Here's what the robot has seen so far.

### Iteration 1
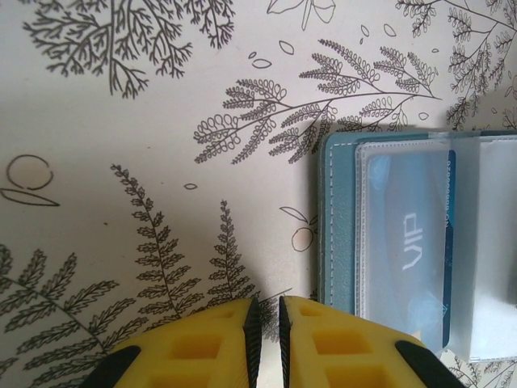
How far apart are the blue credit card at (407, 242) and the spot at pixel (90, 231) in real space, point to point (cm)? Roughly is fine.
Roughly 10 cm.

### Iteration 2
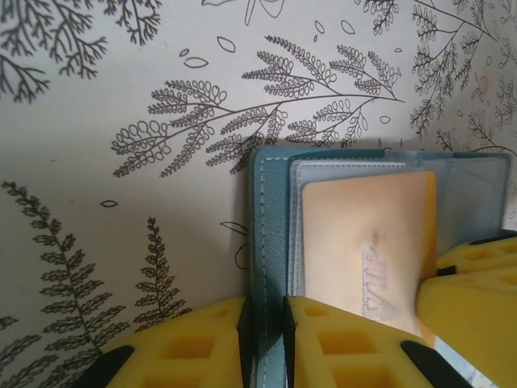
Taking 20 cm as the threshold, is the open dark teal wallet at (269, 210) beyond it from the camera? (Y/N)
N.

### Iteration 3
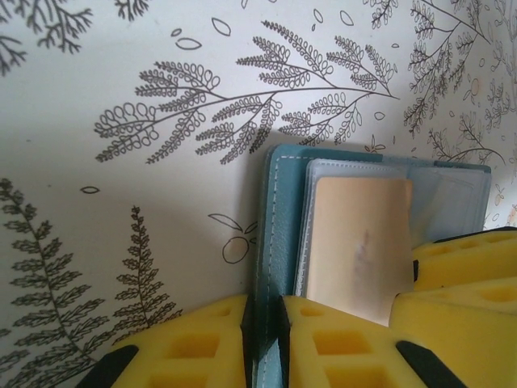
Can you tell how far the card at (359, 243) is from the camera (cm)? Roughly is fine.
Roughly 11 cm.
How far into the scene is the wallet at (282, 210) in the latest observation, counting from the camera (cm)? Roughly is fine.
Roughly 9 cm.
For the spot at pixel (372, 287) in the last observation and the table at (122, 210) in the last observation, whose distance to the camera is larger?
The spot at pixel (372, 287) in the last observation.

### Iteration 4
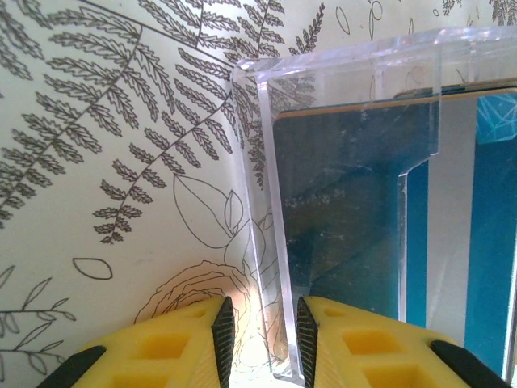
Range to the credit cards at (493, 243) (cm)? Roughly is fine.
Roughly 7 cm.
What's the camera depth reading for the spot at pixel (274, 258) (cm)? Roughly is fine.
Roughly 10 cm.
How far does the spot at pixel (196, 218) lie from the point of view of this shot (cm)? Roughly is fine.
Roughly 8 cm.
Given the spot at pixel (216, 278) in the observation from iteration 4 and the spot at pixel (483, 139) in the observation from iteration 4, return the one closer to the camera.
The spot at pixel (483, 139) in the observation from iteration 4.
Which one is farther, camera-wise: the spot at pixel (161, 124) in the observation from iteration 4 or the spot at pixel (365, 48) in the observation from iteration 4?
The spot at pixel (365, 48) in the observation from iteration 4.
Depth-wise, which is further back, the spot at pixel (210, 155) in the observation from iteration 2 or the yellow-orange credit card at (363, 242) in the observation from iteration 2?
The yellow-orange credit card at (363, 242) in the observation from iteration 2.
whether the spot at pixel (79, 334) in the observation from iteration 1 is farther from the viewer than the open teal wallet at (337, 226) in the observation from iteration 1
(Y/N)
N.
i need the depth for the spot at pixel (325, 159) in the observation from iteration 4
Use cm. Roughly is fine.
Roughly 8 cm.
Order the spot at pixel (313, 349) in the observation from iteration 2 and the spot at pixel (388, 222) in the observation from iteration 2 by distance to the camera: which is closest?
The spot at pixel (313, 349) in the observation from iteration 2.
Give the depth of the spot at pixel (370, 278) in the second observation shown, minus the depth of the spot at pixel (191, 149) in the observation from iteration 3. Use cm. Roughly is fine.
4 cm.
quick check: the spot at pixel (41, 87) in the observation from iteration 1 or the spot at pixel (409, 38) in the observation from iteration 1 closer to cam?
The spot at pixel (41, 87) in the observation from iteration 1.
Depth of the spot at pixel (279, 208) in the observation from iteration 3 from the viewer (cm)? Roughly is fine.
Roughly 9 cm.
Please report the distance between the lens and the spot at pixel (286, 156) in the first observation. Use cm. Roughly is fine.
Roughly 9 cm.
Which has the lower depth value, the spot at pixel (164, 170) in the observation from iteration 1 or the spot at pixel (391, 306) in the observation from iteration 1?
The spot at pixel (164, 170) in the observation from iteration 1.
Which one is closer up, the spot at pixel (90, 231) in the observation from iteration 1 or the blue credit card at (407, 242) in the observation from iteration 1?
The spot at pixel (90, 231) in the observation from iteration 1.
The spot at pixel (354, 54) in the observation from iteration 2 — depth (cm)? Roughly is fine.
Roughly 11 cm.
